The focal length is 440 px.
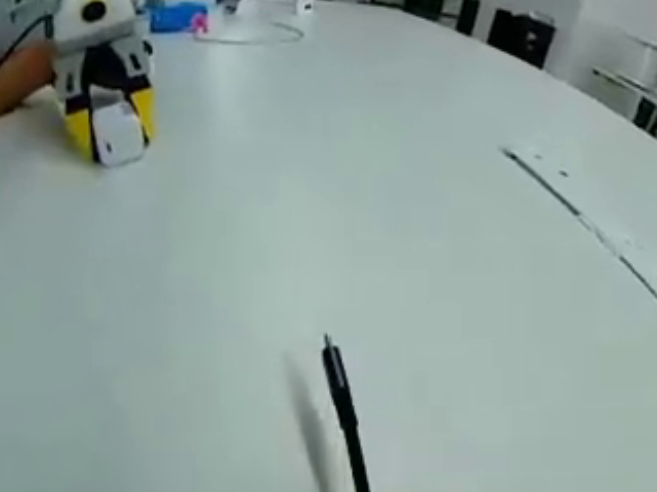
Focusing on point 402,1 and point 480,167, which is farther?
point 402,1

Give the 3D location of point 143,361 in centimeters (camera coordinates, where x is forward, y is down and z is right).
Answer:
(17.0, 4.6, -8.0)

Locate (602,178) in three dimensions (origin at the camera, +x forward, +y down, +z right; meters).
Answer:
(0.428, -0.090, 0.310)

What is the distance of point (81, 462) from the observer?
0.421 feet

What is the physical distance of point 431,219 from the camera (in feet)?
0.946

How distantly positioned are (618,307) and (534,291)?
6.9cm

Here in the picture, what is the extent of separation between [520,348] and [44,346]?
0.763ft

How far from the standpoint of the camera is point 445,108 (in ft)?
1.696

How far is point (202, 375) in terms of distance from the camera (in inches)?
6.64

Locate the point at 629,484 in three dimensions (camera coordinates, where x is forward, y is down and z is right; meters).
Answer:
(0.138, 0.102, 0.134)

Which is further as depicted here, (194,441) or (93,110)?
(93,110)

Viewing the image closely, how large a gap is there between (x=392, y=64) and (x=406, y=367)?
61.5 centimetres

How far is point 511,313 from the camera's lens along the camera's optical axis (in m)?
0.221

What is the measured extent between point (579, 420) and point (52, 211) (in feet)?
1.099

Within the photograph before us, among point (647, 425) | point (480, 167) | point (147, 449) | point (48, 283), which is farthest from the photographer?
point (480, 167)

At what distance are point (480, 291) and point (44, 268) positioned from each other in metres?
0.248

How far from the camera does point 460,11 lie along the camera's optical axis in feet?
11.262

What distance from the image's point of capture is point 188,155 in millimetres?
326

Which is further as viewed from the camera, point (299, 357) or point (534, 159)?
point (534, 159)

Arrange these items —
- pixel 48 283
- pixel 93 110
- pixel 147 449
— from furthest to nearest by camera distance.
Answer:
1. pixel 93 110
2. pixel 48 283
3. pixel 147 449

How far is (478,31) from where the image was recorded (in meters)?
3.105

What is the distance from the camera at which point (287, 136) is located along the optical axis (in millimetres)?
372

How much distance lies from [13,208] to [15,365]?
0.151 m
